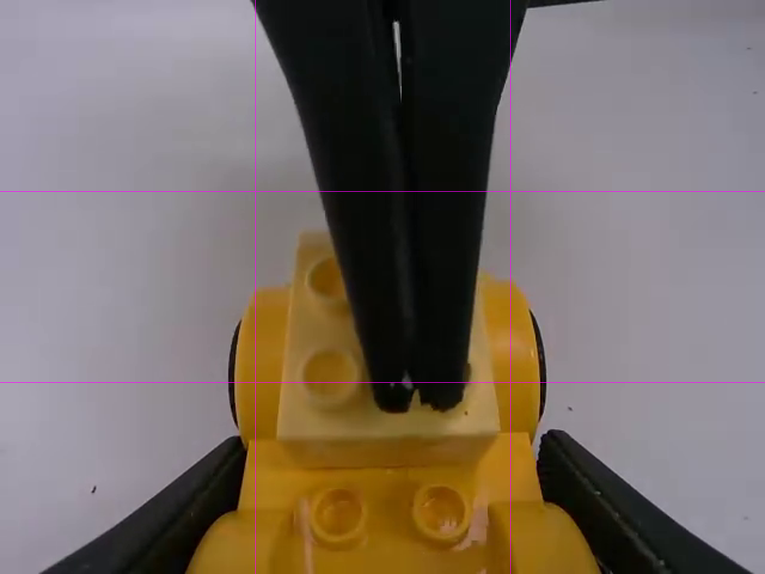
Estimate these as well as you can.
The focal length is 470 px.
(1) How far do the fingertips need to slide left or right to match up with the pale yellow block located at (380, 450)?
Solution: left: 0.2 cm
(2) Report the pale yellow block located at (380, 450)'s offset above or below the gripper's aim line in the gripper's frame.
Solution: up: 2.0 cm
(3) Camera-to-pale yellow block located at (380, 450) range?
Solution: 7.0 cm
